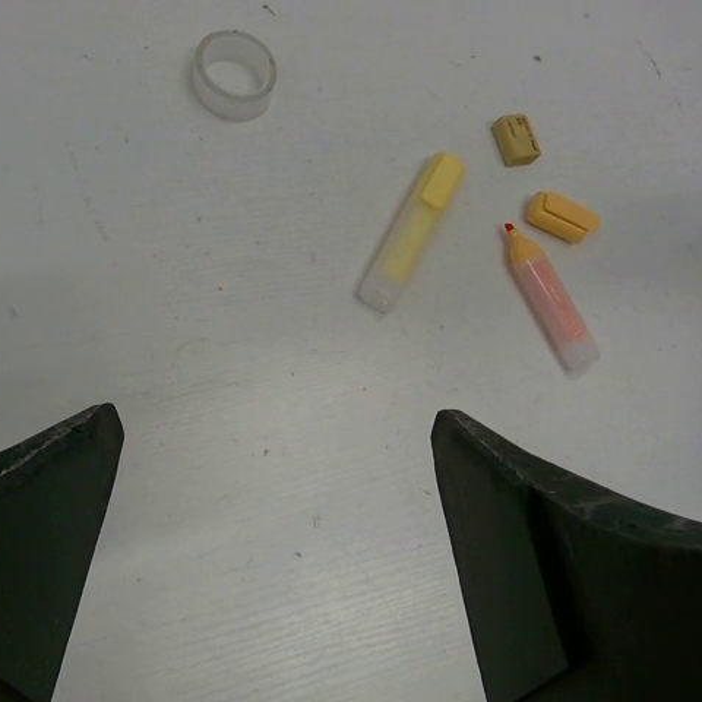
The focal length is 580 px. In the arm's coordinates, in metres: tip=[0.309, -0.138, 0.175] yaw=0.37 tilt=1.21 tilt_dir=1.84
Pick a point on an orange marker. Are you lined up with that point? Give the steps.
Orange marker: at (544, 291)
Going straight down, the gripper lands at: (206, 480)
Offset right in the picture ≈ 0.204 m
Offset up in the picture ≈ 0.122 m
Picture right, in the arm's axes = (cos(yaw), sin(yaw)) = (cos(0.37), sin(0.37)) = (0.932, 0.362)
Picture up, in the arm's axes = (-sin(yaw), cos(yaw)) = (-0.362, 0.932)
Move = offset right * picture right + offset up * picture up = 0.204 * (0.932, 0.362) + 0.122 * (-0.362, 0.932) = (0.146, 0.188) m
New position = tip + move = (0.309, -0.138) + (0.146, 0.188) = (0.455, 0.050) m
Distance to move = sqrt(0.146^2 + 0.188^2) = 0.238 m
Lined up (within 0.02 m)? 0.238 >= 0.02, so no
